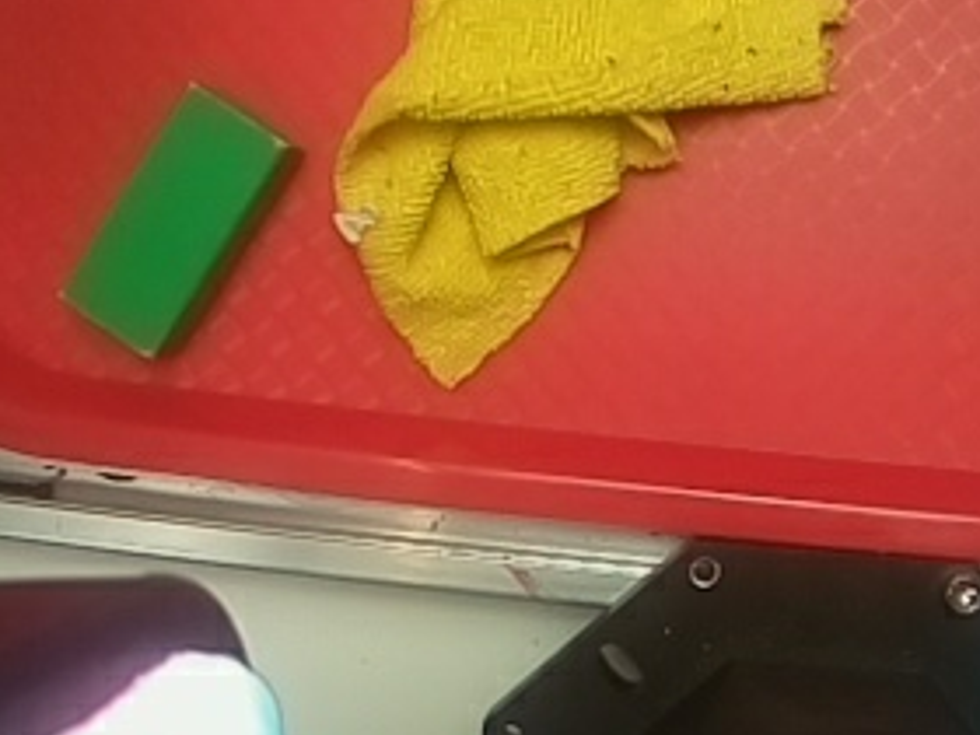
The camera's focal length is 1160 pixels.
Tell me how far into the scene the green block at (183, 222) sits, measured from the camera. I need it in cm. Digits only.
27.9
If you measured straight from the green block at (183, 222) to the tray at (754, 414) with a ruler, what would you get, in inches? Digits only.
5.8
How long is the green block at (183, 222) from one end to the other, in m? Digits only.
0.063
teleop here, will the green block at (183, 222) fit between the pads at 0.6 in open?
no
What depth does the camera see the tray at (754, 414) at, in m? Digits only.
0.286
